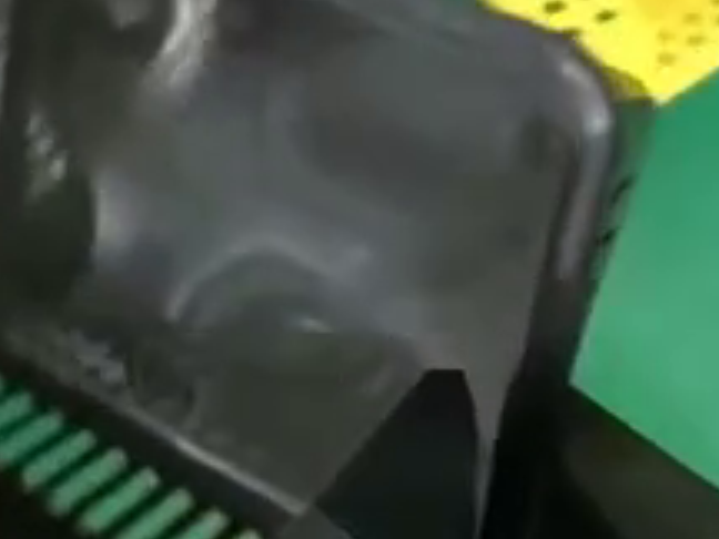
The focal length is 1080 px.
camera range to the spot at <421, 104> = 14.1 centimeters
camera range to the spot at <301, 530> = 7.4 centimeters
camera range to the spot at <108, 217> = 16.7 centimeters
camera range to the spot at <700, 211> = 26.6 centimeters
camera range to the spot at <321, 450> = 16.0 centimeters
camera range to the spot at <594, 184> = 8.9 centimeters
